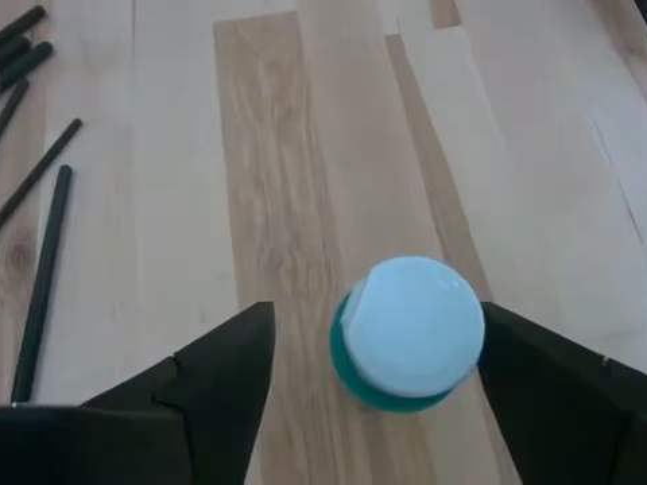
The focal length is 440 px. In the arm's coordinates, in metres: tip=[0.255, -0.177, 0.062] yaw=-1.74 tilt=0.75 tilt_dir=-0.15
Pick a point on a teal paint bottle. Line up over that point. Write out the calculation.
Teal paint bottle: at (406, 336)
Going straight down, the gripper lands at: (382, 323)
Error right in the picture ~ 0.003 m
Error up in the picture ~ -0.009 m
Picture right, in the arm's axes = (cos(yaw), sin(yaw)) = (cos(-1.74), sin(-1.74)) = (-0.168, -0.986)
Picture up, in the arm's axes = (-sin(yaw), cos(yaw)) = (0.986, -0.168)
Move = error right * picture right + error up * picture up = 0.003 * (-0.168, -0.986) + (-0.009) * (0.986, -0.168) = (-0.009, -0.001) m
Goal = tip + move = (0.255, -0.177) + (-0.009, -0.001) = (0.246, -0.178) m
Length of the move = sqrt((-0.009)**2 + (-0.001)**2) = 0.009 m
Already lined up (within 0.02 m)? 0.009 < 0.02, so yes
